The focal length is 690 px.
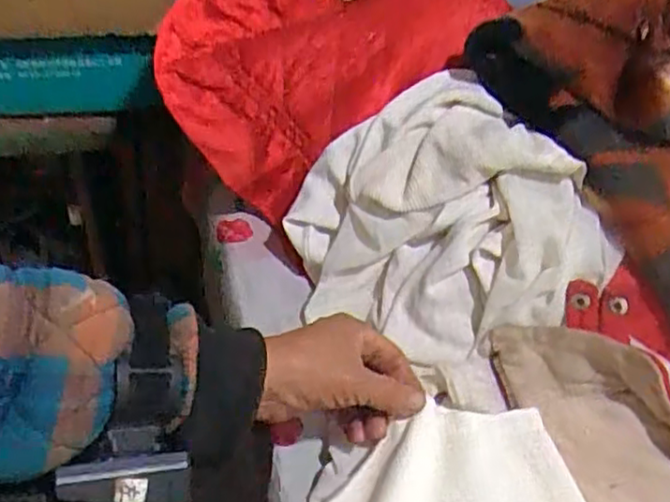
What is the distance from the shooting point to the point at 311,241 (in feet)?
1.976

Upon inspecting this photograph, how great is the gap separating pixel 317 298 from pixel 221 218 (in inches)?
5.81

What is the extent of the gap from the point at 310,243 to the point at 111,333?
0.273 m

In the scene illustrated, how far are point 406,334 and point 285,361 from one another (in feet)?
0.527

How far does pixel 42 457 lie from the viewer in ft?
1.114

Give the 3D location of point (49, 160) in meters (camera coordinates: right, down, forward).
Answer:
(-0.367, -0.116, 0.881)

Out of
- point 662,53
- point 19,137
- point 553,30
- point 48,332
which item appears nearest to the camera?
point 48,332

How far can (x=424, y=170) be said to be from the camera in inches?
21.72

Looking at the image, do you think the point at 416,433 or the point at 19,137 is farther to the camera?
the point at 19,137

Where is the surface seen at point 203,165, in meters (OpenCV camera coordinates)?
(-0.129, -0.084, 0.673)

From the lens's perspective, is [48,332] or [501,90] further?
[501,90]

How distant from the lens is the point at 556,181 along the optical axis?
1.709ft

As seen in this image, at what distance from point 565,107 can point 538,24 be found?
69 mm

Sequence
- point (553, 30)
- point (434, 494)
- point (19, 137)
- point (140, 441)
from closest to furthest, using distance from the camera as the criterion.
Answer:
point (140, 441) < point (434, 494) < point (553, 30) < point (19, 137)

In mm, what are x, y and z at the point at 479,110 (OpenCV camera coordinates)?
(121, -117, 576)

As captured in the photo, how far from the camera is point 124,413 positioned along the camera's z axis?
0.360 meters

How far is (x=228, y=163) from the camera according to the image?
646 millimetres

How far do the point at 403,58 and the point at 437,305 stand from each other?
0.232 metres

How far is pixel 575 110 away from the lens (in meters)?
0.549

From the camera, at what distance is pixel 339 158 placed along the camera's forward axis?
59.5 centimetres

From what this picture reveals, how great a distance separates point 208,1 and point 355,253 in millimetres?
304

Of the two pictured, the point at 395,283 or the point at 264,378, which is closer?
the point at 264,378

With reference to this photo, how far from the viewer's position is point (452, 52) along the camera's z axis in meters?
0.624
